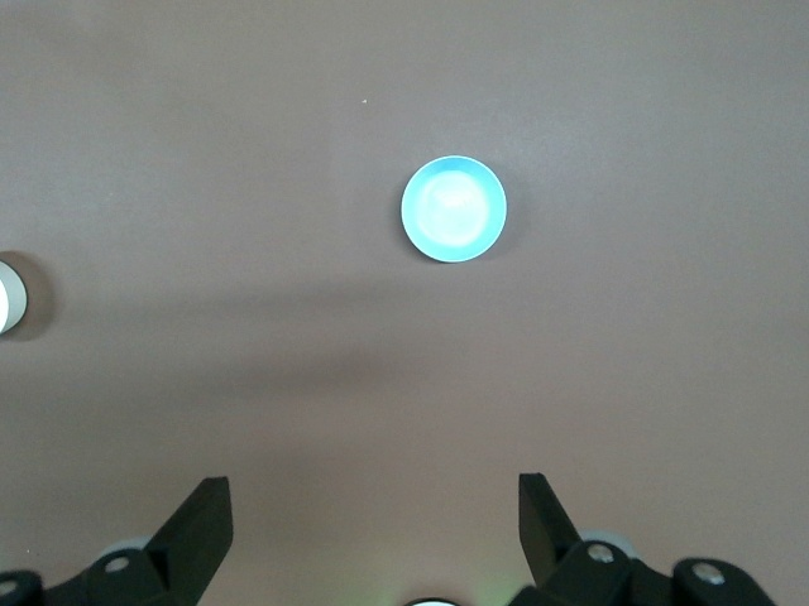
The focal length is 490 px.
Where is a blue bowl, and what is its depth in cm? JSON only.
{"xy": [453, 201], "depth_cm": 59.3}
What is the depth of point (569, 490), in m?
0.66
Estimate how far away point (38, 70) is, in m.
0.58
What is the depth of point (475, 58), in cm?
56.3
